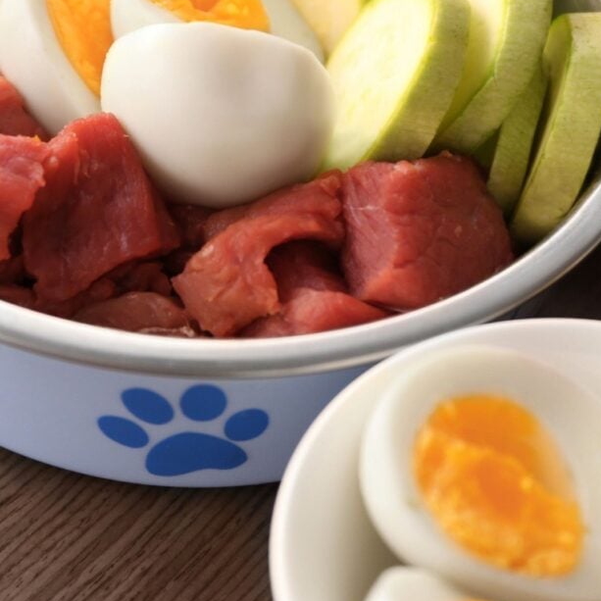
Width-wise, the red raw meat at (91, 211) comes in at 3.2 cm.
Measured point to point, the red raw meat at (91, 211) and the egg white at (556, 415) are 13.0 cm apart.
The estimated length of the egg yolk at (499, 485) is 3.4 cm.
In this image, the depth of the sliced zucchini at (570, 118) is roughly 40.2 cm.
